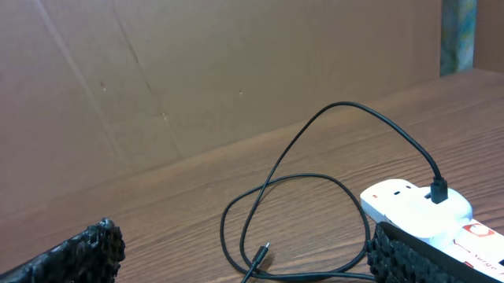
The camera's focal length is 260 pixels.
**Question:** I need to line up with the black plug at 439,189. How far sideways?
**Answer:** 174 millimeters right

**Question:** fingertips to the black plug at 439,189, forward component along the approach axis only?
**Answer:** 123 millimeters

